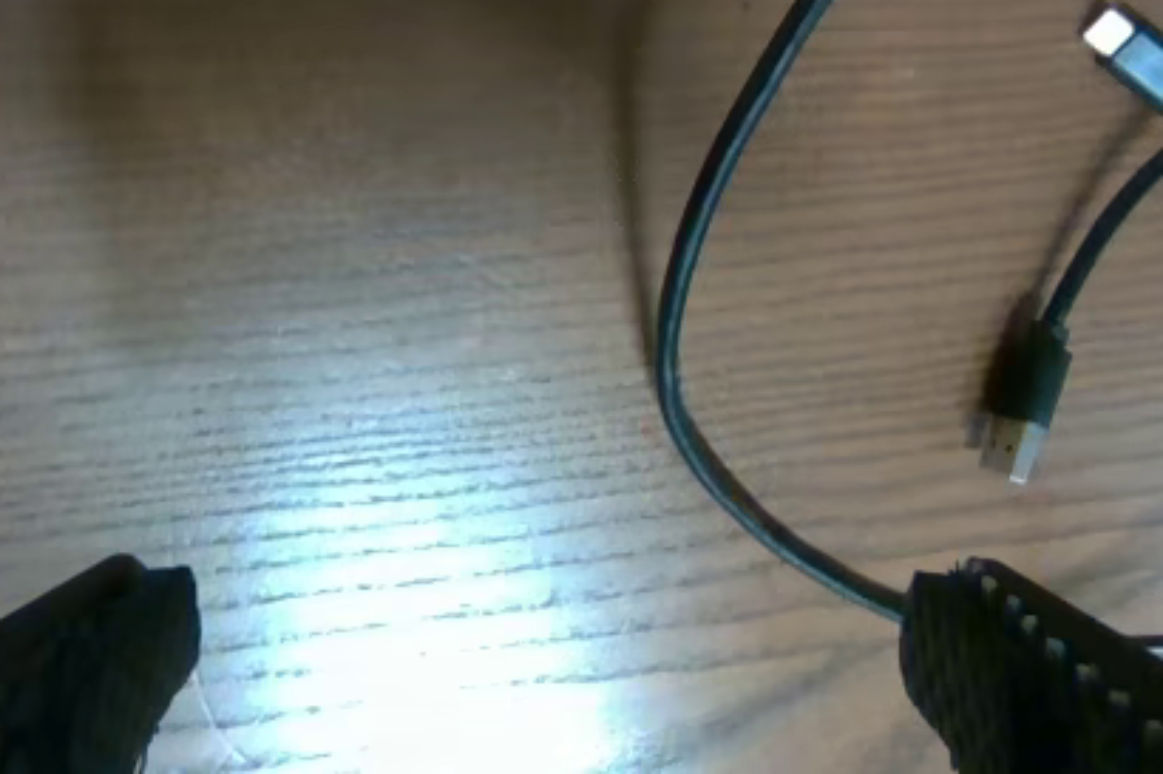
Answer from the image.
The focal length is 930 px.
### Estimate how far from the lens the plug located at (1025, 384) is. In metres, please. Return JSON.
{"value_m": 0.204}

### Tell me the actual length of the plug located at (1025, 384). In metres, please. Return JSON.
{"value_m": 0.035}

